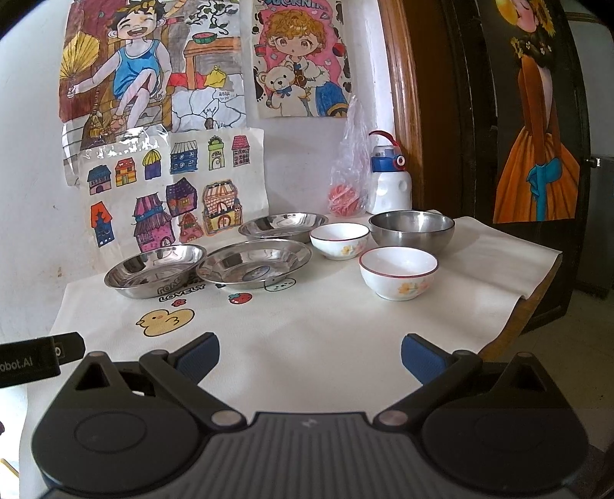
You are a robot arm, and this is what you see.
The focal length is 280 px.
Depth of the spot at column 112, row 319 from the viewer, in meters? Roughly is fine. Maybe 0.30m.
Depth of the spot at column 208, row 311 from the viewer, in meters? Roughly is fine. Maybe 0.31m.
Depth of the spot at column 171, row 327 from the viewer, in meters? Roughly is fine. Maybe 0.28m.
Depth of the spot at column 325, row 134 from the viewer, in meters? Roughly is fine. Maybe 0.64m.
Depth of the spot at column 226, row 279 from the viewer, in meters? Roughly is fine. Maybe 0.38m.
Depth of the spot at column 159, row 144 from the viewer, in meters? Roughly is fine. Maybe 0.45m.
